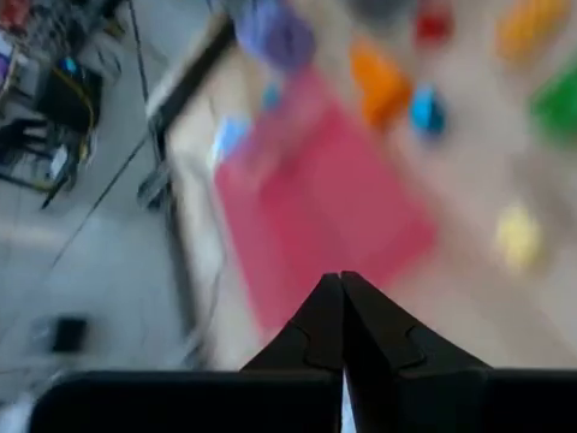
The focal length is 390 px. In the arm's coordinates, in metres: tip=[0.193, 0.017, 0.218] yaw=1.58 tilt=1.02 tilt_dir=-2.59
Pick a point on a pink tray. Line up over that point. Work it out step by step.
Pink tray: pixel (323, 217)
Spot straight below the gripper: (535, 363)
Gap right in the picture ≈ -0.175 m
Gap up in the picture ≈ 0.172 m
Picture right, in the arm's axes = (cos(yaw), sin(yaw)) = (cos(1.58), sin(1.58)) = (-0.009, 1.000)
Picture up, in the arm's axes = (-sin(yaw), cos(yaw)) = (-1.000, -0.009)
Move = gap right × picture right + gap up × picture up = -0.175 × (-0.009, 1.000) + 0.172 × (-1.000, -0.009) = (-0.170, -0.177) m
Goal = tip + move = (0.193, 0.017) + (-0.170, -0.177) = (0.023, -0.160) m
Length of the move = √((-0.170)² + (-0.177)²) = 0.245 m
Lined up before moving (within 0.02 m)? 0.245 ≥ 0.02, so no
